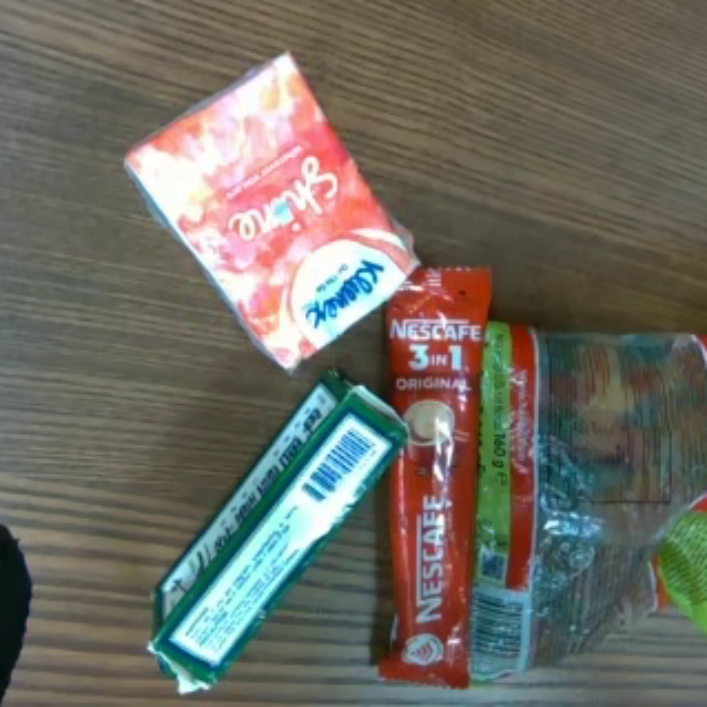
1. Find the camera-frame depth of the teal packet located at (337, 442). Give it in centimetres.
20.9
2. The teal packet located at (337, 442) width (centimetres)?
3.3
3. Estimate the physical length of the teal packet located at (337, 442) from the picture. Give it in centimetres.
9.8
